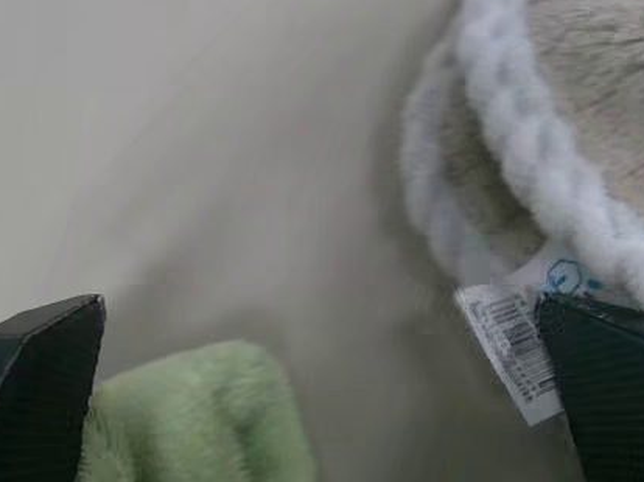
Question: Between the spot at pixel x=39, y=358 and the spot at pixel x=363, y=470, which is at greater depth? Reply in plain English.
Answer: Looks like the spot at pixel x=363, y=470.

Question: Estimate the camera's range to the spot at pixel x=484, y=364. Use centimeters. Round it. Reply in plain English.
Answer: 11cm.

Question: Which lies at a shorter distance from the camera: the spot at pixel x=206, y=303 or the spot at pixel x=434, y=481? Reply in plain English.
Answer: The spot at pixel x=434, y=481, I think.

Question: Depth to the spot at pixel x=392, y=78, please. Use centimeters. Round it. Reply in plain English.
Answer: It's about 13cm away.

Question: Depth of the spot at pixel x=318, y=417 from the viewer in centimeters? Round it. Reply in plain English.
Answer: 12cm from the camera.

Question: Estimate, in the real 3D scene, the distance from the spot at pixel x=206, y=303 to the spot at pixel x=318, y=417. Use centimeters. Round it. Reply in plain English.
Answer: I get 4cm.

